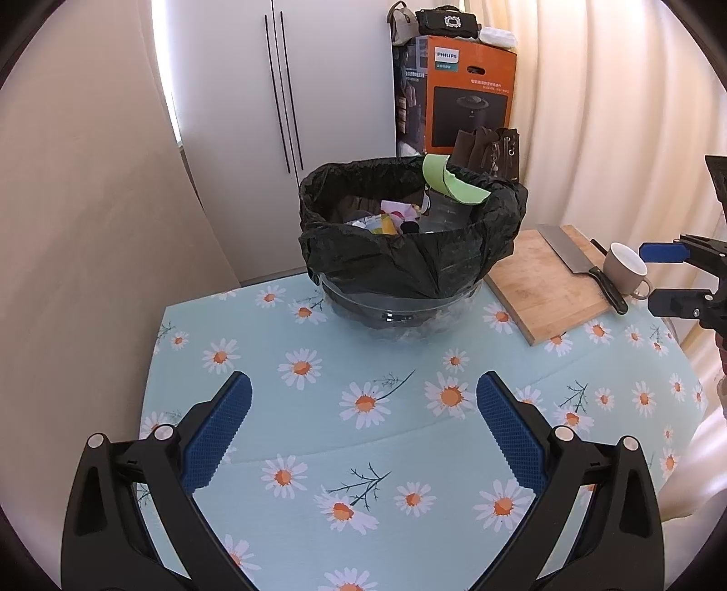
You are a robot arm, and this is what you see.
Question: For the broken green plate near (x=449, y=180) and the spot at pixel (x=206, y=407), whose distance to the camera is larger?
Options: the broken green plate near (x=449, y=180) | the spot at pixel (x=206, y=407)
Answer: the broken green plate near (x=449, y=180)

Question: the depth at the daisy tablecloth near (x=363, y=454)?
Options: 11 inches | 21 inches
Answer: 11 inches

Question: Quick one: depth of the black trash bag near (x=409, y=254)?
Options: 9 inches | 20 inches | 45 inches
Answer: 9 inches

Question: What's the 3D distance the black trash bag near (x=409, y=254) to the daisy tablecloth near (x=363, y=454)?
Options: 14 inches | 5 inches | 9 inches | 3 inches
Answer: 9 inches

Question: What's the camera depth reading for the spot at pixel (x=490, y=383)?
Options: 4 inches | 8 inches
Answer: 4 inches

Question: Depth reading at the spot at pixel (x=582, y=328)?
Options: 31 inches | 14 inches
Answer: 14 inches

